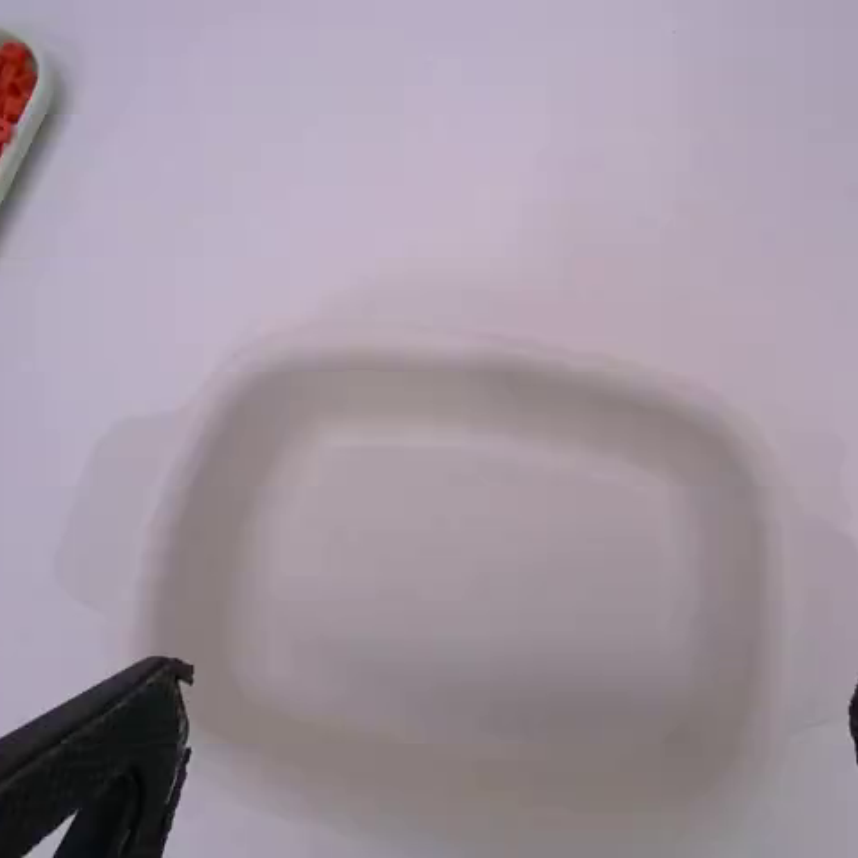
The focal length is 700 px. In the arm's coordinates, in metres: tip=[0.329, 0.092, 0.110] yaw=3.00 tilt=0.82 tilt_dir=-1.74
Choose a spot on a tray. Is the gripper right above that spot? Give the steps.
Tray: pixel (9, 151)
Where the gripper would land: (512, 699)
Error right in the picture ~ -0.206 m
Error up in the picture ~ 0.209 m
Picture right, in the arm's axes = (cos(yaw), sin(yaw)) = (cos(3.00), sin(3.00)) = (-0.990, 0.141)
Picture up, in the arm's axes = (-sin(yaw), cos(yaw)) = (-0.141, -0.990)
Move = error right * picture right + error up * picture up = -0.206 * (-0.990, 0.141) + 0.209 * (-0.141, -0.990) = (0.174, -0.236) m
Target = tip + move = (0.329, 0.092) + (0.174, -0.236) = (0.503, -0.144) m
Length of the move = sqrt(0.174**2 + (-0.236)**2) = 0.293 m
Lined up (within 0.02 m)? 0.293 >= 0.02, so no
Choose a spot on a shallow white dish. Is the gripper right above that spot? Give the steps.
Shallow white dish: pixel (760, 465)
Where the gripper would land: (512, 699)
Error right in the picture ~ 0.078 m
Error up in the picture ~ 0.069 m
Picture right, in the arm's axes = (cos(yaw), sin(yaw)) = (cos(3.00), sin(3.00)) = (-0.990, 0.141)
Picture up, in the arm's axes = (-sin(yaw), cos(yaw)) = (-0.141, -0.990)
Move = error right * picture right + error up * picture up = 0.078 * (-0.990, 0.141) + 0.069 * (-0.141, -0.990) = (-0.087, -0.057) m
Target = tip + move = (0.329, 0.092) + (-0.087, -0.057) = (0.242, 0.035) m
Length of the move = sqrt((-0.087)**2 + (-0.057)**2) = 0.104 m
Lined up (within 0.02 m)? 0.104 >= 0.02, so no
